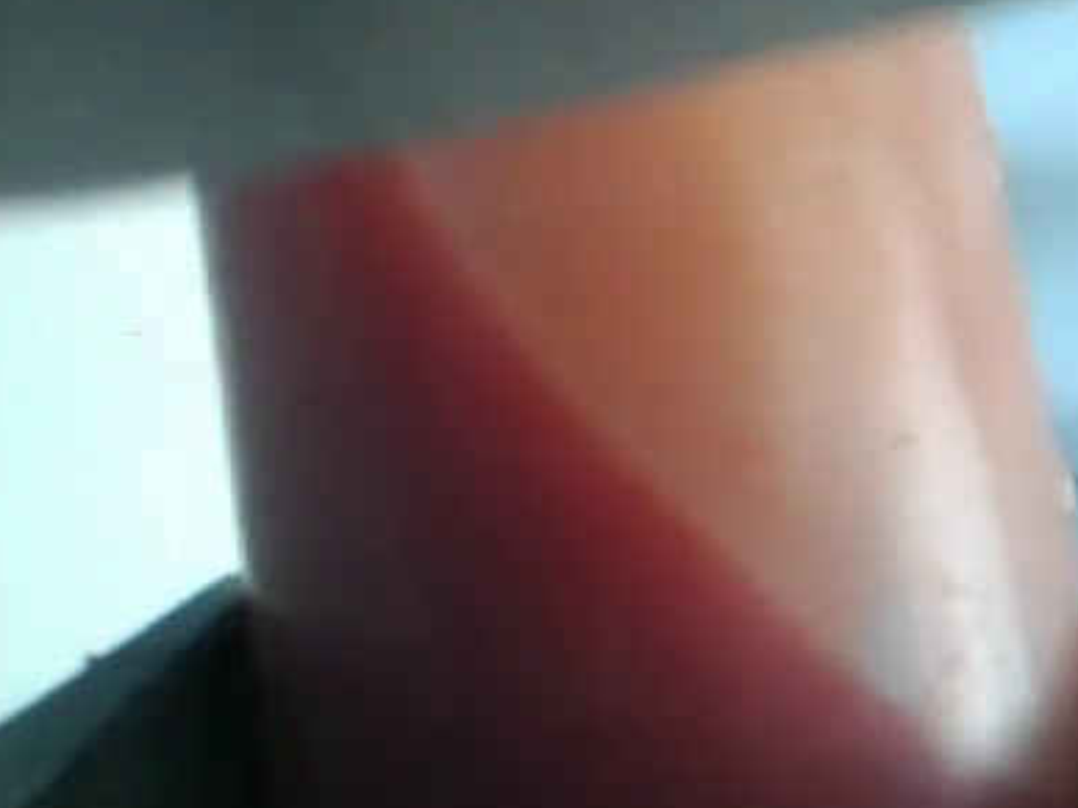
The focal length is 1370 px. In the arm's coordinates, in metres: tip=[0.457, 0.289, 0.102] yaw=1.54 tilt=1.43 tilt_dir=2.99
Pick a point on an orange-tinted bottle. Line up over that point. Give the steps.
Orange-tinted bottle: at (695, 751)
Spot straight below the gripper: below the picture
Offset right in the picture ~ -0.018 m
Offset up in the picture ~ -0.027 m (measured parallel to the ground, though from here the point appears above the landing spot)
Picture right, in the arm's axes = (cos(yaw), sin(yaw)) = (cos(1.54), sin(1.54)) = (0.031, 1.000)
Picture up, in the arm's axes = (-sin(yaw), cos(yaw)) = (-1.000, 0.031)
Move = offset right * picture right + offset up * picture up = -0.018 * (0.031, 1.000) + (-0.027) * (-1.000, 0.031) = (0.026, -0.019) m
Target = tip + move = (0.457, 0.289) + (0.026, -0.019) = (0.483, 0.270) m
Length of the move = sqrt(0.026**2 + (-0.019)**2) = 0.032 m
Already lined up (within 0.02 m)? 0.032 >= 0.02, so no
